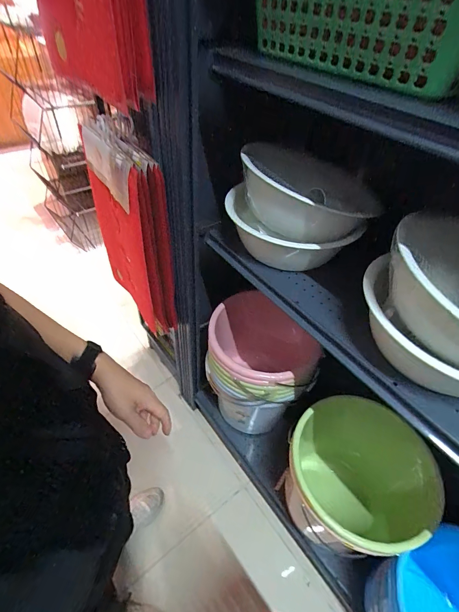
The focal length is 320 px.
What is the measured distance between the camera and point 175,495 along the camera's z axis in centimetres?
122.4

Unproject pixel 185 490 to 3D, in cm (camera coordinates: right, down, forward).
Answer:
(-17.0, 71.5, 124.2)

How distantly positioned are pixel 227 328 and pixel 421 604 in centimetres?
95.0

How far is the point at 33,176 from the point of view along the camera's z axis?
1979mm

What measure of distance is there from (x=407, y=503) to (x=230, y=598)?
2.064ft

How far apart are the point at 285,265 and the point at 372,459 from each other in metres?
0.70

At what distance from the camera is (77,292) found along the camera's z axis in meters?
2.00

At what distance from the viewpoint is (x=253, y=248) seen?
0.73m

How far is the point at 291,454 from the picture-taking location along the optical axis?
88.1 centimetres

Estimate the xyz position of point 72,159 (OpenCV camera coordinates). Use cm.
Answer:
(-78.4, -73.1, 159.9)

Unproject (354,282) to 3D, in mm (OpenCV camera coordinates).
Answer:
(252, -48, 646)

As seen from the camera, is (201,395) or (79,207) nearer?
(201,395)

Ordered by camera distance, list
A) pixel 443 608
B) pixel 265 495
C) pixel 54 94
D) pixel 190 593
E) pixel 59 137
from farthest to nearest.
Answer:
1. pixel 59 137
2. pixel 54 94
3. pixel 265 495
4. pixel 190 593
5. pixel 443 608

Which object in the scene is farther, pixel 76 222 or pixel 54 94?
pixel 76 222

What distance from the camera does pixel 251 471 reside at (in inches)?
49.04

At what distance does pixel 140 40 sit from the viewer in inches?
21.19

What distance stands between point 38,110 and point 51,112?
6.5 cm

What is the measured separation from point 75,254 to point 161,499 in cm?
153.7

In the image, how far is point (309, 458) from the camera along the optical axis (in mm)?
1122

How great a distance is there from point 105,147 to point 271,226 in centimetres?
42.6

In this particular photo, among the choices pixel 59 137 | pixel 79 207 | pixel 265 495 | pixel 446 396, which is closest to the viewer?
pixel 446 396

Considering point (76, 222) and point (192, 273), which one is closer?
point (192, 273)

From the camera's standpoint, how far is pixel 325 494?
43.19 inches
